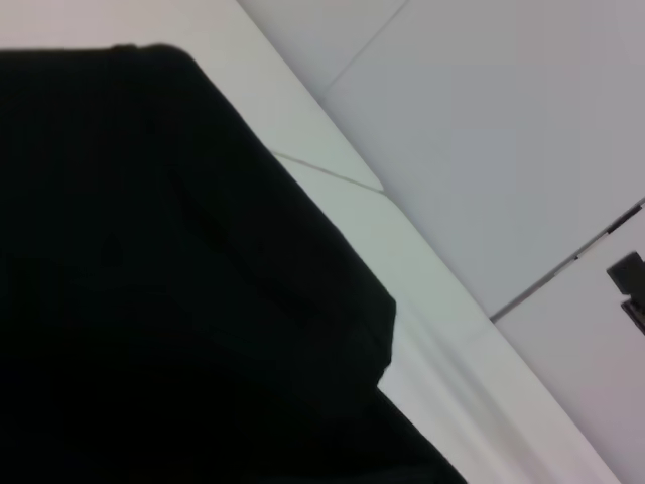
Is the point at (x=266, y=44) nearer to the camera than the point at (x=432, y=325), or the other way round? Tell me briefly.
The point at (x=432, y=325), it seems.

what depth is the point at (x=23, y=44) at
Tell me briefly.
Roughly 331 mm from the viewpoint.

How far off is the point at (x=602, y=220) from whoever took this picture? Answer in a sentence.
The depth is 646 mm.

